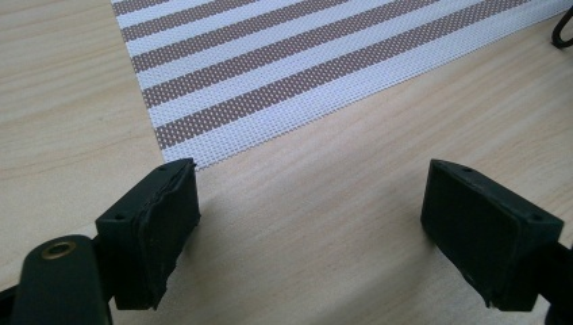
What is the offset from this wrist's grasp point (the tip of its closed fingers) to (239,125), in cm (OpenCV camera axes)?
(-2.9, -2.3, 0.8)

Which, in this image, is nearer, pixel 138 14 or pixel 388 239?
pixel 388 239

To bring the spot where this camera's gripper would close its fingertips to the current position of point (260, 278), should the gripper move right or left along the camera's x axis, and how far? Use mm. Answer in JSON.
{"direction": "left", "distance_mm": 18}

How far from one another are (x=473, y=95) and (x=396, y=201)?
0.066 metres

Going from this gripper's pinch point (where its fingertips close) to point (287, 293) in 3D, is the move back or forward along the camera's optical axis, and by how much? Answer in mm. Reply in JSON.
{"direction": "back", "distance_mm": 21}

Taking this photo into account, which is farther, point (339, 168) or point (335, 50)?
point (335, 50)

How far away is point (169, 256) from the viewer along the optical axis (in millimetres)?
72

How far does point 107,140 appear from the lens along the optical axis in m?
0.118

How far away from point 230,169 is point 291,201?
26mm

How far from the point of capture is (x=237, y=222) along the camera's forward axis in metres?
0.103

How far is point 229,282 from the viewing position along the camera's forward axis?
0.094 meters

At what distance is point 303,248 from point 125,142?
82mm

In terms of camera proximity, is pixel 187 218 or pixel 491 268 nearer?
pixel 491 268

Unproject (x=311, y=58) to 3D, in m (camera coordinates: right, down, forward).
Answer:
(0.012, -0.049, 0.139)

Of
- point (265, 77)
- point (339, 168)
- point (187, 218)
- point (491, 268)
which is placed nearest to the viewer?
point (491, 268)

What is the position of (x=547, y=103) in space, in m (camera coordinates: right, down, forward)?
(0.115, -0.026, 0.128)

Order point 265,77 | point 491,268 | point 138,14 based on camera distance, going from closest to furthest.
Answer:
point 491,268 < point 265,77 < point 138,14

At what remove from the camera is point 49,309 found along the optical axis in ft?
0.147

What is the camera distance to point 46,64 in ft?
0.450

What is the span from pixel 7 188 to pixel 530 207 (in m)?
0.160

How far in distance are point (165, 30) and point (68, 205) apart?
0.311 feet

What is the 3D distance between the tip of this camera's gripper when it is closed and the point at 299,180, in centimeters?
0.6

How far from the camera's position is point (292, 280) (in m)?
0.094

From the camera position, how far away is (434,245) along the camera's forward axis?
0.327ft

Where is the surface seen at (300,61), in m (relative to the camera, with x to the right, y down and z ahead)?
(0.007, -0.048, 0.138)

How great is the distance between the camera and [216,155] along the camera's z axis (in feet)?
0.377

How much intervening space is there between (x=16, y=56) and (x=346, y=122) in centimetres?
15.9
